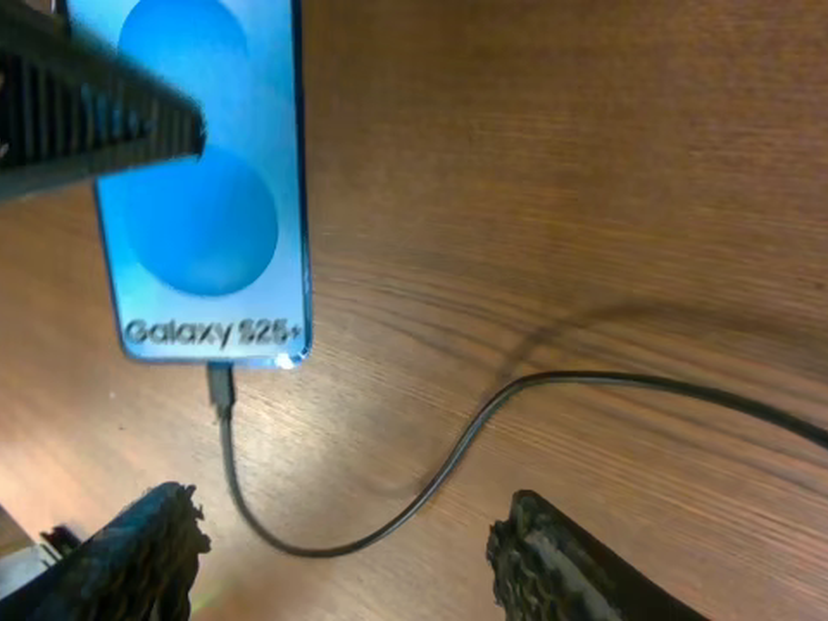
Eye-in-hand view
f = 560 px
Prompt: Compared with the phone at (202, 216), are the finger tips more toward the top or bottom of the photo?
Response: Bottom

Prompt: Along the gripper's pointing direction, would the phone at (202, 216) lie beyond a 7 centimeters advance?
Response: Yes

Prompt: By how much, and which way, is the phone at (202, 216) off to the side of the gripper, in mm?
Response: Left 55 millimeters

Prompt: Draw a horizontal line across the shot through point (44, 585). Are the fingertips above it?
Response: Yes

